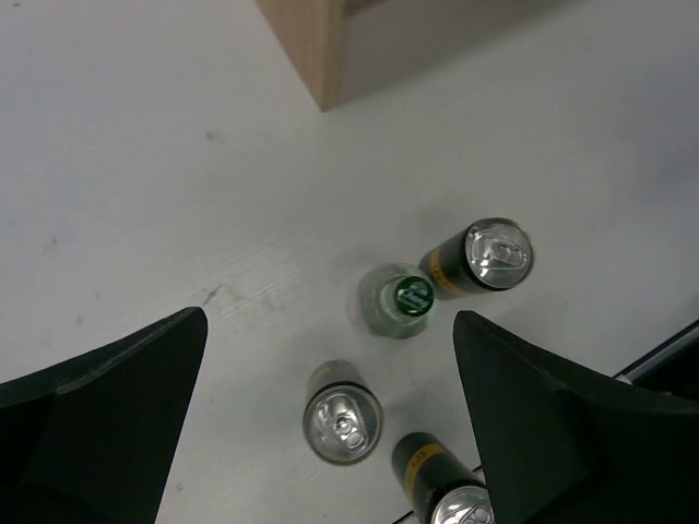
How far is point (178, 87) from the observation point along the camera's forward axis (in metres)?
0.466

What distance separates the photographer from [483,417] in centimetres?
11.8

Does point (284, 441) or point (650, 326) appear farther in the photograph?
point (650, 326)

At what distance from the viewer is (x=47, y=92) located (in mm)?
454

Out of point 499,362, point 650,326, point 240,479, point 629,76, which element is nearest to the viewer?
point 499,362

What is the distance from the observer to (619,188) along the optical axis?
19.28 inches

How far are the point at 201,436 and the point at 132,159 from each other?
11.61 inches

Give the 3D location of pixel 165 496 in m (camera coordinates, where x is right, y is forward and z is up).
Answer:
(-0.173, 0.407, -0.219)

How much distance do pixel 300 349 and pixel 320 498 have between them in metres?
0.146

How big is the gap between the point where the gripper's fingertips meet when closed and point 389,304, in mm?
150

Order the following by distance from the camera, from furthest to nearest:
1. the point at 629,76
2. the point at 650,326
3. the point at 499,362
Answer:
1. the point at 629,76
2. the point at 650,326
3. the point at 499,362

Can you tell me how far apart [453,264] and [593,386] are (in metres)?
0.256

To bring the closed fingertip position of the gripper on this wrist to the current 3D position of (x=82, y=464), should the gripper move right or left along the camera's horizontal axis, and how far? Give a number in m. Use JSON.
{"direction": "left", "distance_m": 0.046}

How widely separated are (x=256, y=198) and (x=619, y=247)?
0.410 meters

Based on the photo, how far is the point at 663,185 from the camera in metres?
0.495

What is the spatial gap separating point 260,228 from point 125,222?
0.459 ft

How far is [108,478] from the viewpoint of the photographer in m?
0.091

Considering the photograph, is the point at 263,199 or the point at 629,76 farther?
the point at 629,76

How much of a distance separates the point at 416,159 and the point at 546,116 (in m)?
0.168

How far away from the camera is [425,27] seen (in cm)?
49.9

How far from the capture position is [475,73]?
0.496 metres

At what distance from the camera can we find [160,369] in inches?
4.55

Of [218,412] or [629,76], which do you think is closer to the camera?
[218,412]

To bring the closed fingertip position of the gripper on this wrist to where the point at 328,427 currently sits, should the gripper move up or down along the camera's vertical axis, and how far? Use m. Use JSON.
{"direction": "down", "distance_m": 0.090}

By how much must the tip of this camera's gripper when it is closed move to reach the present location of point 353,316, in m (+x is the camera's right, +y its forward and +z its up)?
(0.014, 0.297, -0.032)

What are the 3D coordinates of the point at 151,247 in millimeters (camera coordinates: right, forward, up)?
(-200, 439, 22)

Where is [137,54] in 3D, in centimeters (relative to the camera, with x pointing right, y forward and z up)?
(-23.0, 46.8, 23.8)
